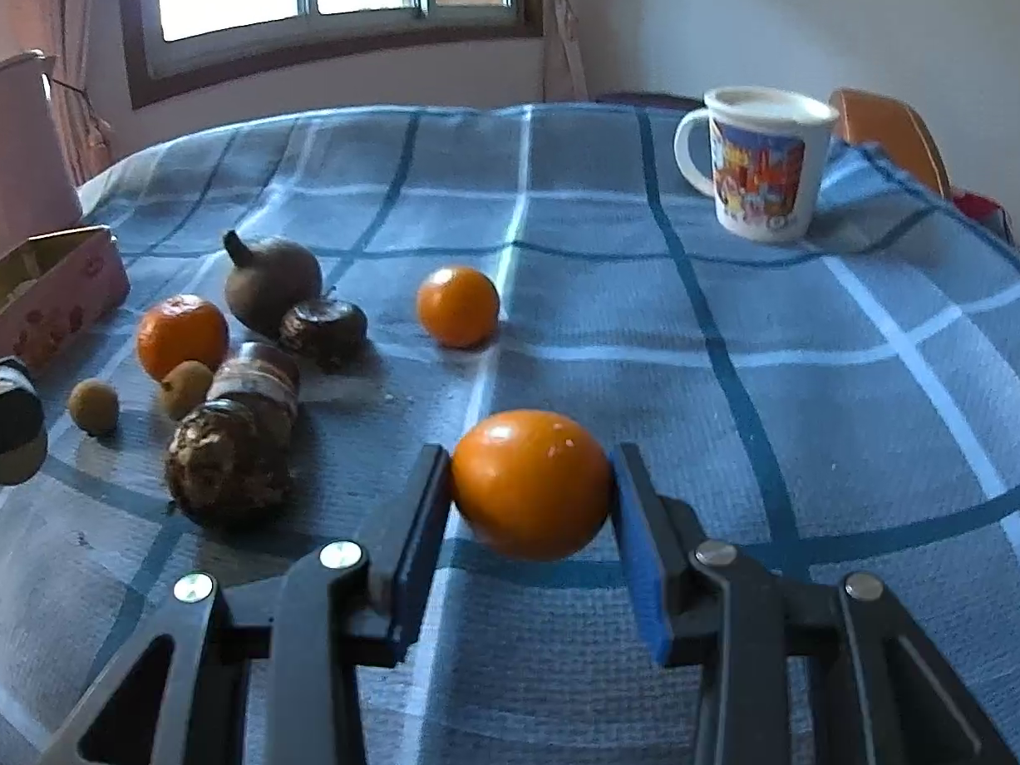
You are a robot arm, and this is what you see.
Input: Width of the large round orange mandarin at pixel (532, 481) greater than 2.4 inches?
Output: Nope
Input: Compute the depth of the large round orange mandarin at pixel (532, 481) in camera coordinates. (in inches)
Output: 3.9 inches
